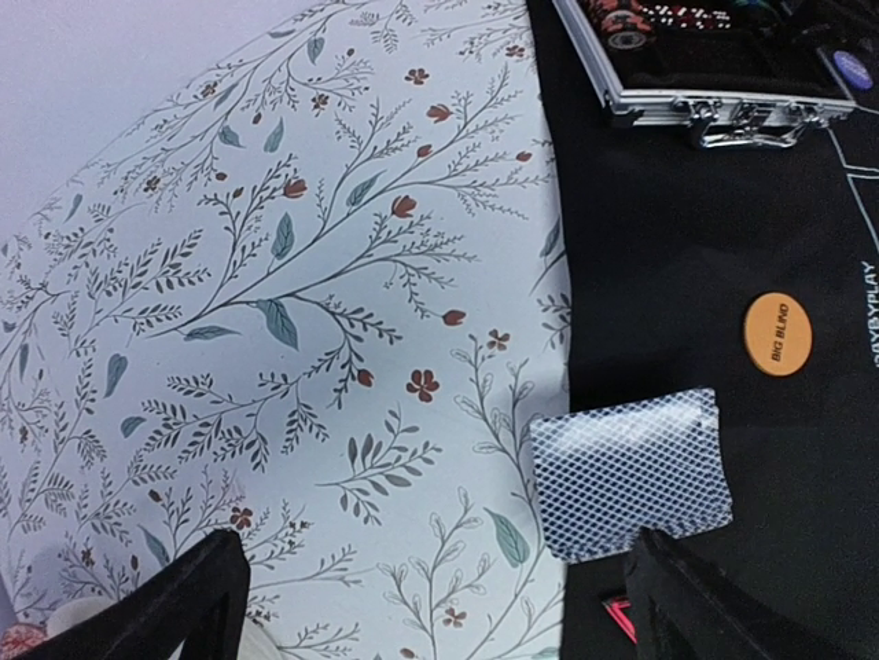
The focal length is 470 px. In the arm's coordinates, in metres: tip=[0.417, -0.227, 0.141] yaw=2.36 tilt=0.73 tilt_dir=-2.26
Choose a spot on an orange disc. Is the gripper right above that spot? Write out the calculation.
Orange disc: at (776, 322)
Spot straight below the gripper: (461, 501)
Error right in the image ≈ 0.187 m
Error up in the image ≈ 0.086 m
Image right, in the arm's axes = (cos(yaw), sin(yaw)) = (cos(2.36), sin(2.36)) = (-0.710, 0.704)
Image up, in the arm's axes = (-sin(yaw), cos(yaw)) = (-0.704, -0.710)
Move = error right × image right + error up × image up = 0.187 × (-0.710, 0.704) + 0.086 × (-0.704, -0.710) = (-0.193, 0.071) m
New position = tip + move = (0.417, -0.227) + (-0.193, 0.071) = (0.224, -0.156) m
Length of the move = √((-0.193)² + 0.071²) = 0.206 m
Lined up (within 0.02 m)? 0.206 ≥ 0.02, so no
